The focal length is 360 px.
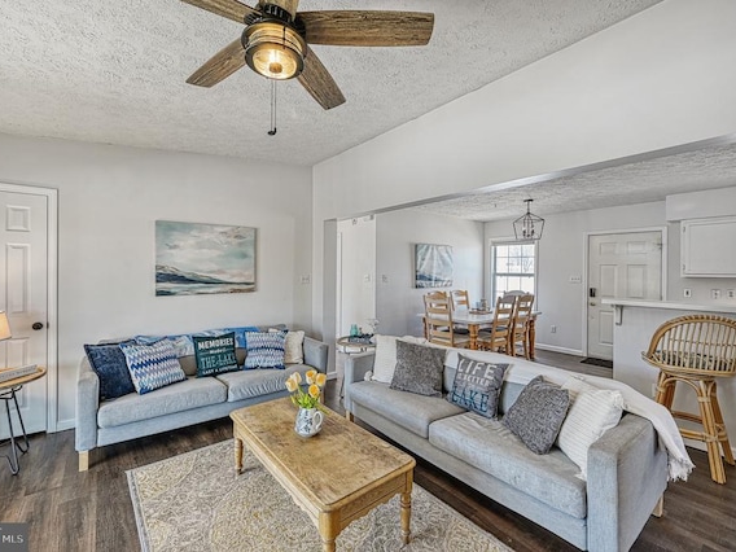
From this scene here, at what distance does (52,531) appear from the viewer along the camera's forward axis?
6.21ft

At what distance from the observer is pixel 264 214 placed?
13.9 feet

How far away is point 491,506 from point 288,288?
3.08 m

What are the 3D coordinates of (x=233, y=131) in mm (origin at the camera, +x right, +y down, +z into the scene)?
(-1213, -1300, 3202)

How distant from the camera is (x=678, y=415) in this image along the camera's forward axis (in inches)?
114

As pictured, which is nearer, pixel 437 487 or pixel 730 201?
pixel 437 487

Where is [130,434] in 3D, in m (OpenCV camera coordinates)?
(-1.82, 1.21, 2.68)

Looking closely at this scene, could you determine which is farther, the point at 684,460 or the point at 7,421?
the point at 7,421

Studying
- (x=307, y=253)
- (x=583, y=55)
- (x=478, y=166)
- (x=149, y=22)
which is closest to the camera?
(x=149, y=22)

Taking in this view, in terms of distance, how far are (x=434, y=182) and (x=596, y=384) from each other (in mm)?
1792

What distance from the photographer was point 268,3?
1272 mm

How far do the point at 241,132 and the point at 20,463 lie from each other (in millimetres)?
3127

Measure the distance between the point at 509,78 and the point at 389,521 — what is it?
2.83 m

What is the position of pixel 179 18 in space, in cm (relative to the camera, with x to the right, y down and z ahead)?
(-94, -128, 175)

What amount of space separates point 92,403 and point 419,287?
476cm

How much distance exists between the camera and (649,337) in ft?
10.4

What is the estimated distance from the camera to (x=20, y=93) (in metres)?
2.36

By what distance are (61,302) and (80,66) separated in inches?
82.8

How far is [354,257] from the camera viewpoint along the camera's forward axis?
249 inches

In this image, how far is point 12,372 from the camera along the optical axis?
2.59 meters

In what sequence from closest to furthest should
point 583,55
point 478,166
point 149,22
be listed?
point 149,22 → point 583,55 → point 478,166

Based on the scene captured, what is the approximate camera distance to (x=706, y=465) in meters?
2.73

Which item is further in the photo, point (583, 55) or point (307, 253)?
point (307, 253)
